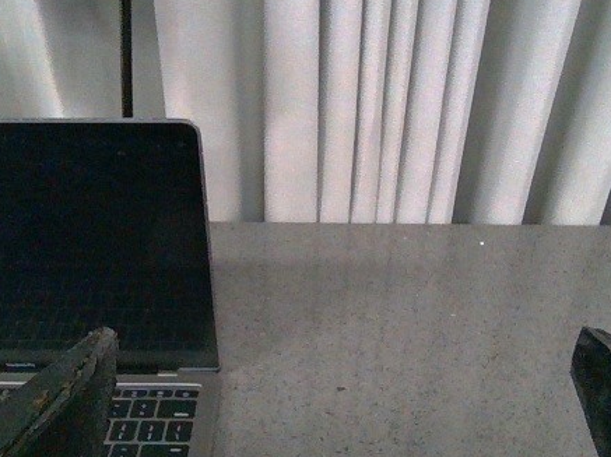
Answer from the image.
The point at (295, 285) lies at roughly 535mm from the camera.
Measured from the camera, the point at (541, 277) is 558mm away.
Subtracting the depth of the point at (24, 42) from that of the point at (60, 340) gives -142mm.
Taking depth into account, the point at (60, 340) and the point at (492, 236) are 448mm apart.
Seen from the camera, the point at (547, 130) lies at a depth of 612mm.
